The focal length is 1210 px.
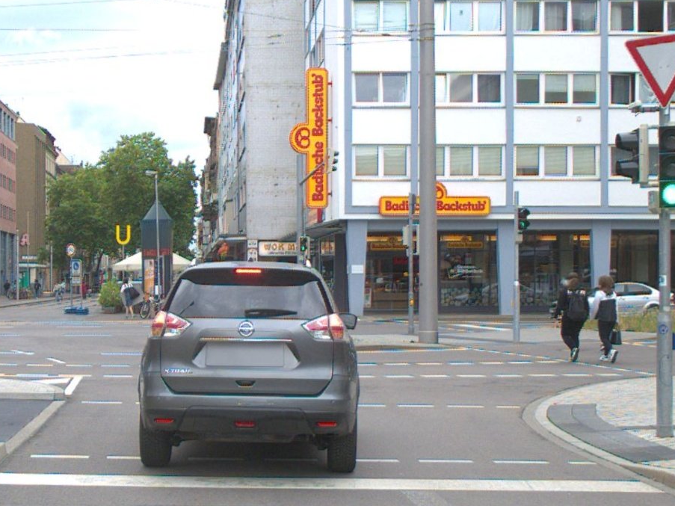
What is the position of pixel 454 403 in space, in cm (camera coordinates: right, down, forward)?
(154, 191, 1619)

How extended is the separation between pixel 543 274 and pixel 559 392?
3784 centimetres

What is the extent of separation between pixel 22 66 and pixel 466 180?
23411 mm

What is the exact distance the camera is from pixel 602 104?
50.6 meters

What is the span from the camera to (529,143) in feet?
165

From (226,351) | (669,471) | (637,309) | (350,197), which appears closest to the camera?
(226,351)

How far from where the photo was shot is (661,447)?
11876 millimetres

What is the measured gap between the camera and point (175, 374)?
29.9 ft

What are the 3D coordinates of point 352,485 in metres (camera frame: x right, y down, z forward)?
(0.11, 1.73, 9.42)

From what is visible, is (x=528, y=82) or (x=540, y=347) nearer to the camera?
(x=540, y=347)

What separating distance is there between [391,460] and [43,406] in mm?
5330

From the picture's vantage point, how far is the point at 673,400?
16.3 metres

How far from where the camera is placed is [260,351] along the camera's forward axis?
911 cm

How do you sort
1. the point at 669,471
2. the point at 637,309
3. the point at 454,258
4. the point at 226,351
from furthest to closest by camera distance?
the point at 454,258 > the point at 637,309 > the point at 669,471 > the point at 226,351

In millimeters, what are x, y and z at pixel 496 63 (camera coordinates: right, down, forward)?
(6400, -7318, 50168)

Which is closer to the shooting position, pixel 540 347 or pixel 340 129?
pixel 540 347

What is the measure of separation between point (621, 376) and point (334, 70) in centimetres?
3102

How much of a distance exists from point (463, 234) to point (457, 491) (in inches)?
1865

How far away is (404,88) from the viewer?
49.8m

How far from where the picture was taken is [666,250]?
6216cm

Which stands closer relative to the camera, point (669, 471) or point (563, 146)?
point (669, 471)

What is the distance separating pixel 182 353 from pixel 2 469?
186cm

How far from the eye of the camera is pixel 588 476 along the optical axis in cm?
1025
